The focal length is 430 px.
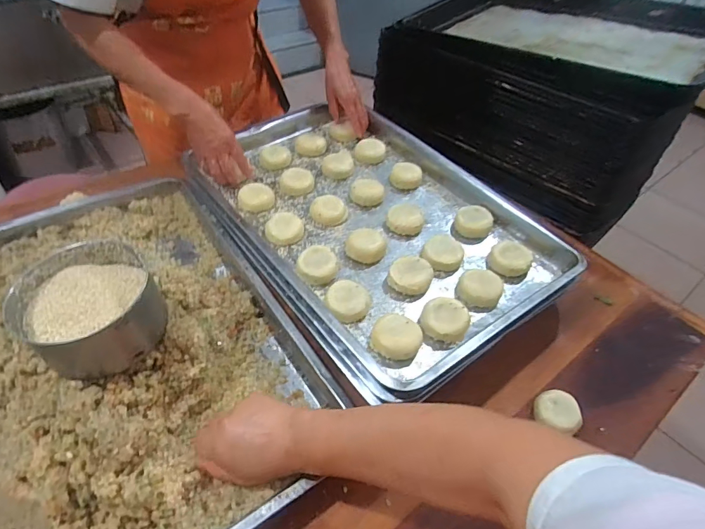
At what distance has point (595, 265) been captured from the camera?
0.769 metres

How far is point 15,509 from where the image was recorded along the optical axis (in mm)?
396

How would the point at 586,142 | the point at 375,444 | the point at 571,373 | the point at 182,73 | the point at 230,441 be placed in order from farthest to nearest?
the point at 182,73, the point at 586,142, the point at 571,373, the point at 230,441, the point at 375,444

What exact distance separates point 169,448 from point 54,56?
1.505m

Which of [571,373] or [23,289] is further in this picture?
[571,373]

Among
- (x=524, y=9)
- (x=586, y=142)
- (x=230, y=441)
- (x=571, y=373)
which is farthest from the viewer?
(x=524, y=9)

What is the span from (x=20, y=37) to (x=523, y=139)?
1511 mm

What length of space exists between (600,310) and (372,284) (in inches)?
14.79

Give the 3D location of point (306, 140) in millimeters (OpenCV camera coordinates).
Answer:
(-92, -247, 854)

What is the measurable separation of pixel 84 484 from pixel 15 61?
1.512 m

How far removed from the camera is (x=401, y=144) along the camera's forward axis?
0.854 m

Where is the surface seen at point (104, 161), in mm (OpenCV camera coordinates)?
(-1216, -507, 2084)

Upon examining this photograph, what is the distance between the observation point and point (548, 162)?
0.853 meters

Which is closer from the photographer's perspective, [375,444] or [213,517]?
[375,444]

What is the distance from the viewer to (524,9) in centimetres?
114.3

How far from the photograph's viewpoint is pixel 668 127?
35.11 inches

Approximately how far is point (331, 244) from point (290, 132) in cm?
33.2

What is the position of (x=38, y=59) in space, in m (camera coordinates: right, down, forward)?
(-1.021, -0.667, 1.373)

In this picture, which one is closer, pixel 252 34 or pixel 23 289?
pixel 23 289

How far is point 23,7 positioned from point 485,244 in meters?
1.519

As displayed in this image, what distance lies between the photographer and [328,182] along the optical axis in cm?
79.5

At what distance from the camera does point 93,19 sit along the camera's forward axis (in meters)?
0.619

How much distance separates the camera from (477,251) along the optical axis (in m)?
0.700
